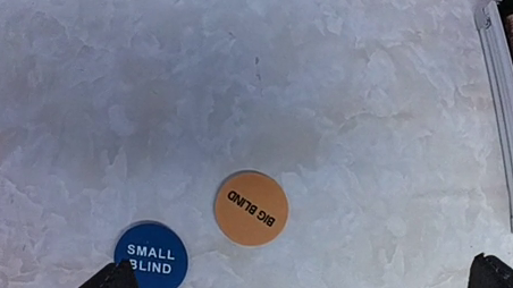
- width of the orange disc at <251, 206> in scene (meters): 0.048
- the orange disc at <251, 206> distance from lens (meters): 0.256
- the blue disc at <154, 252> z distance from camera (meters): 0.232
